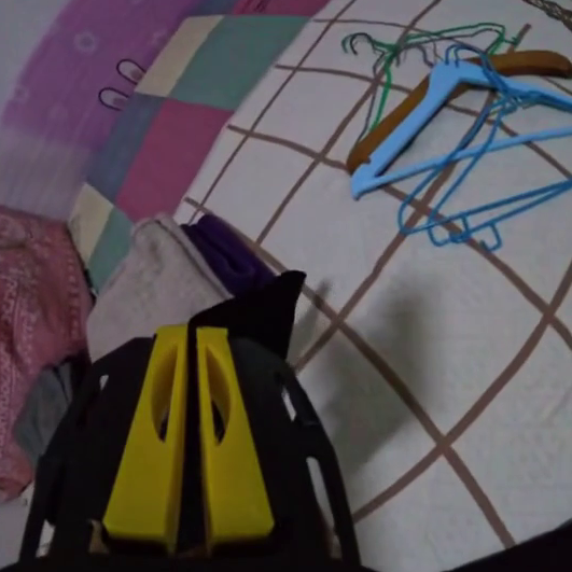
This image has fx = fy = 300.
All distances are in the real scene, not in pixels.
Q1. Measure how far the point at [137, 127] and the point at [27, 326] are from each other.
A1. ~66.7 cm

Q2. Find the real distance, not the image one, between the point at [392, 568] and the point at [71, 134].
A2. ~131.8 cm

Q3. the point at [137, 127] or the point at [373, 361] nearer to camera
A3. the point at [373, 361]

Q4. How far do you reckon the point at [39, 276] is from the point at [67, 293]?
A4. ~9.2 cm

Q5. So how far away from us is the point at [39, 276] in this picture?
A5. ~61.9 cm

Q6. Ranking the point at [67, 293] and the point at [27, 326] by distance from the camera, which comes out farther?
A6. the point at [67, 293]

Q7. Estimate the distance from the camera to the point at [392, 568].
A7. ~24.3 cm

